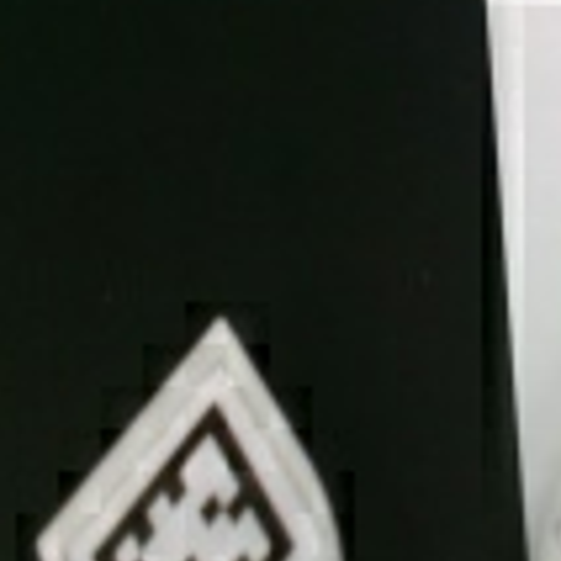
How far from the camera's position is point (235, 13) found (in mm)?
181

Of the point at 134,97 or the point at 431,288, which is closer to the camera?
the point at 431,288

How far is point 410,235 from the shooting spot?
5.65 inches

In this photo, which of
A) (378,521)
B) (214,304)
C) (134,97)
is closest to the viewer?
(378,521)

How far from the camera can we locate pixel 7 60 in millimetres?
193

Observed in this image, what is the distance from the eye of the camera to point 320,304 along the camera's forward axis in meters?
0.14

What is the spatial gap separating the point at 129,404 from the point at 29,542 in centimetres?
1.9

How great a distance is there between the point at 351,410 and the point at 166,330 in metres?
0.04

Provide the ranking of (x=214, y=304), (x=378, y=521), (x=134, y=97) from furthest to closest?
(x=134, y=97) → (x=214, y=304) → (x=378, y=521)

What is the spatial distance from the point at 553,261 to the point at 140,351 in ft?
0.23

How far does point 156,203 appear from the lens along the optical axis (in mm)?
163

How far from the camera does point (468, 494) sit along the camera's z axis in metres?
0.12

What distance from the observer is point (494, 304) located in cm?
13.3

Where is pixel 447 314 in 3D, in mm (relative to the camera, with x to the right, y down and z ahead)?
(27, 3, 134)

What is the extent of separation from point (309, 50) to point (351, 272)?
38 millimetres

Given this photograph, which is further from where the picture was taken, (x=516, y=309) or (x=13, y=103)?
(x=13, y=103)

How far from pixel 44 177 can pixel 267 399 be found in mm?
71

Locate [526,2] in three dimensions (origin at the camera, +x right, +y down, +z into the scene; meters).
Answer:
(0.049, -0.031, 0.161)

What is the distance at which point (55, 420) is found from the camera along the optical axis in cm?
14.7

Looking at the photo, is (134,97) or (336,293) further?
(134,97)

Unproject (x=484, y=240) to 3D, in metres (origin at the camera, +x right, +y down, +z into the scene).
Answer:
(0.034, -0.004, 0.139)

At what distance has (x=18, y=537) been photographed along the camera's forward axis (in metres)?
0.14

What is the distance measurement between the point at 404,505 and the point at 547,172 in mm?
45
